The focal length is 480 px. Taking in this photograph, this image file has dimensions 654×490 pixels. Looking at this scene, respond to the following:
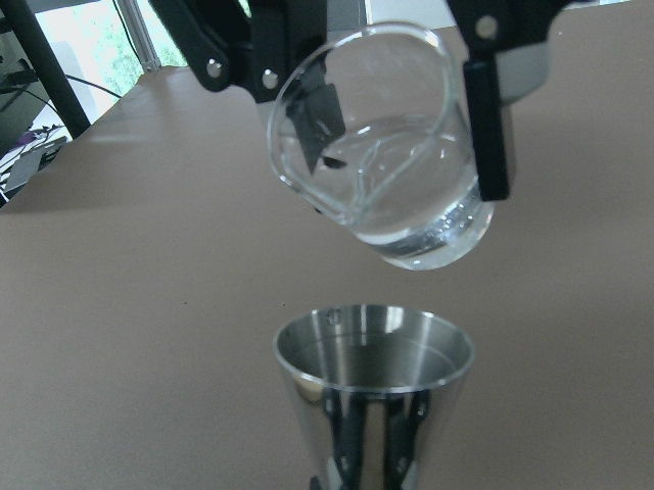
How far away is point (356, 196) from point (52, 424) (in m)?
0.343

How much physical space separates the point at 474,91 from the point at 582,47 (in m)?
0.816

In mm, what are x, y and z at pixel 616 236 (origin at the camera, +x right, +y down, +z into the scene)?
(252, -10, 413)

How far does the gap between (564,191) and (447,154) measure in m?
0.410

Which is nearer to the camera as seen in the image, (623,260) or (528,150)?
(623,260)

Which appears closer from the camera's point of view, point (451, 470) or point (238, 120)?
point (451, 470)

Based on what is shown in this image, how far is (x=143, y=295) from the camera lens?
0.457m

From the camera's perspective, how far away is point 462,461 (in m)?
0.283

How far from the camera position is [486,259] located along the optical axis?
0.417m

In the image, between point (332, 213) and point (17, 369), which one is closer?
point (332, 213)

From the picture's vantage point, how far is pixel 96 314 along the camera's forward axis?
0.445 m

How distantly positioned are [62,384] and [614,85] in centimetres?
74.2

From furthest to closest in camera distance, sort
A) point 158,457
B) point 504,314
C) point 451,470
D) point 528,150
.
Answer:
point 528,150, point 504,314, point 158,457, point 451,470

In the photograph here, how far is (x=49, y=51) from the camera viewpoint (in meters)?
0.792

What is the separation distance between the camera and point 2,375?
0.403m

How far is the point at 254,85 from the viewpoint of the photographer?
14.8 cm

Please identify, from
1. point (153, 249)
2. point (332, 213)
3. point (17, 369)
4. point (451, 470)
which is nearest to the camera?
point (332, 213)

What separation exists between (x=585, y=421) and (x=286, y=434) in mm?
187

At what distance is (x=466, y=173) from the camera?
12.9 centimetres

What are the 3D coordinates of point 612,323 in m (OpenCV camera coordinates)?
(0.206, 0.055, 0.343)

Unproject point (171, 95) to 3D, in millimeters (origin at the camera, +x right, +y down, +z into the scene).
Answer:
(-309, -302, 939)

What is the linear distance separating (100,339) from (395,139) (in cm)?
37.8

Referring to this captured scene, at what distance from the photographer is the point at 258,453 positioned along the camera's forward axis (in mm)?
308
